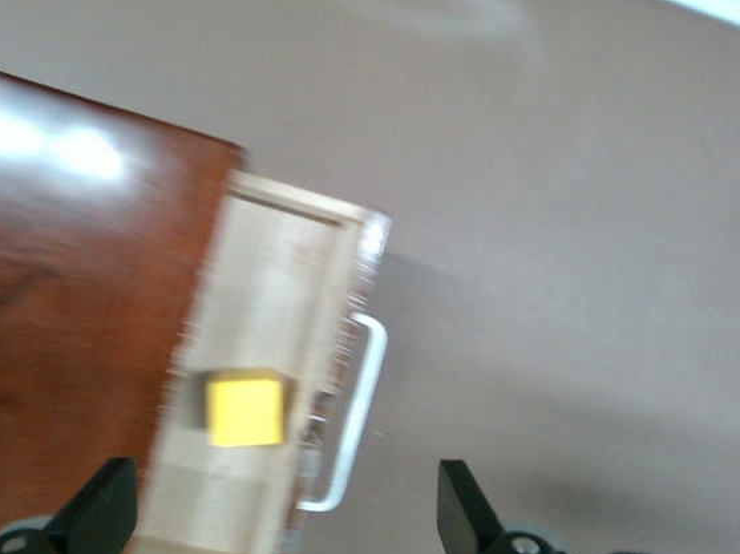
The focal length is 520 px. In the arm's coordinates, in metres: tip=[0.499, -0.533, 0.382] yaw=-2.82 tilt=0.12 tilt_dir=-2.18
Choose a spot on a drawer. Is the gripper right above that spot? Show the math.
Drawer: at (274, 351)
Going straight down, the gripper lands at: (276, 360)
Error right in the image ≈ -0.003 m
Error up in the image ≈ 0.007 m
Image right, in the arm's axes = (cos(yaw), sin(yaw)) = (cos(-2.82), sin(-2.82)) = (-0.949, -0.316)
Image up, in the arm's axes = (-sin(yaw), cos(yaw)) = (0.316, -0.949)
Move = error right × image right + error up × image up = -0.003 × (-0.949, -0.316) + 0.007 × (0.316, -0.949) = (0.005, -0.006) m
Target = tip + move = (0.499, -0.533) + (0.005, -0.006) = (0.504, -0.539) m
Distance to move = √(0.005² + (-0.006)²) = 0.008 m
Lined up (within 0.02 m)? 0.008 < 0.02, so yes
